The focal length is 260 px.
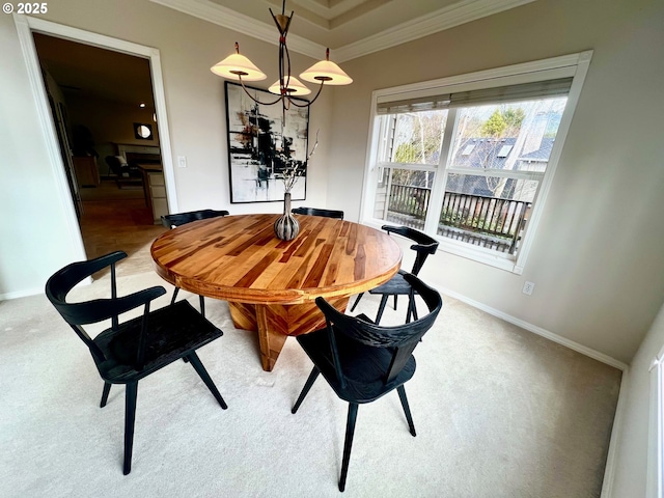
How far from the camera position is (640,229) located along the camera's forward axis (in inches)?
68.1

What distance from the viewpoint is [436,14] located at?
233cm

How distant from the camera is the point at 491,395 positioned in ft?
5.28

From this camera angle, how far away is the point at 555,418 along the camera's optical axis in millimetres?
1484

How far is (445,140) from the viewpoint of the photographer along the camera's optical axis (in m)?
2.61

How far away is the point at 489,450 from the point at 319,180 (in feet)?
11.1

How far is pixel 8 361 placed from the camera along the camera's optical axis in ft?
5.37

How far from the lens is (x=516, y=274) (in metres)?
2.31

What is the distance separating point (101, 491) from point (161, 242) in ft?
3.66

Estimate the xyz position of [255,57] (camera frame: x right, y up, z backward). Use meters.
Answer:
(-0.84, 2.10, -2.89)

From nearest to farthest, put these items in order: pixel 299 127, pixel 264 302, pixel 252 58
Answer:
pixel 264 302
pixel 252 58
pixel 299 127

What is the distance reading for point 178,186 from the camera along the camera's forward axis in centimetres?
276

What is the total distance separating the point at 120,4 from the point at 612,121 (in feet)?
12.4

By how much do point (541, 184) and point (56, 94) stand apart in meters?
8.41

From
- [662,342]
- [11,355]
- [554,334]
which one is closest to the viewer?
[662,342]

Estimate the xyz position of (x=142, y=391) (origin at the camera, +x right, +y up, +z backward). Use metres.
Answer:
(-1.07, -0.81, -1.49)

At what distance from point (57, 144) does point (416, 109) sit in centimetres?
329

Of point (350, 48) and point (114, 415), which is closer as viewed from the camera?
point (114, 415)

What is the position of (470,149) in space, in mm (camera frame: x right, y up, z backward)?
(1325, 948, -2516)

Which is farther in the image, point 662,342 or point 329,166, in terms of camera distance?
point 329,166

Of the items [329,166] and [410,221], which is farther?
[329,166]

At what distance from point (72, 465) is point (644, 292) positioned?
3.34 meters

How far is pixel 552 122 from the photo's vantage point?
2041 millimetres
